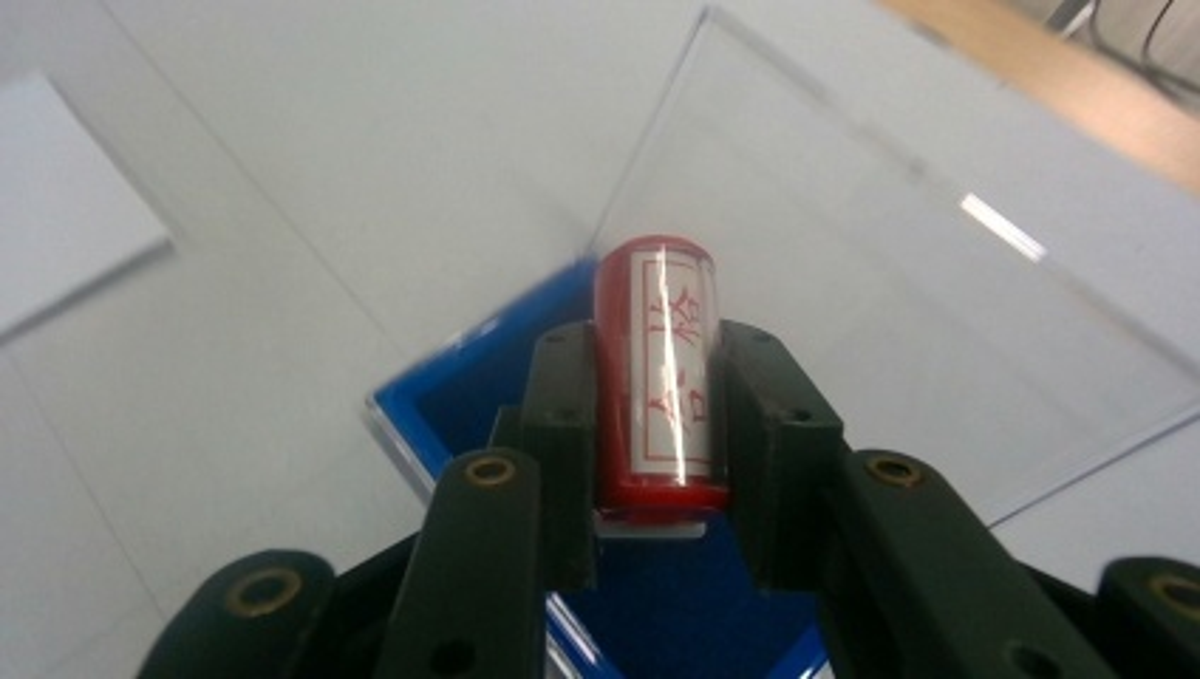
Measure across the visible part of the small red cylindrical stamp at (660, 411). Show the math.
Actual size ~ 4.7 cm
Endpoints: (658, 236), (662, 521)
Size in pixels = sqrt((662 - 658)**2 + (521 - 236)**2) = 285 px
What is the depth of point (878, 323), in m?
0.225
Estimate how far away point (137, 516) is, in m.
0.171
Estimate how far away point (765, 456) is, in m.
0.076
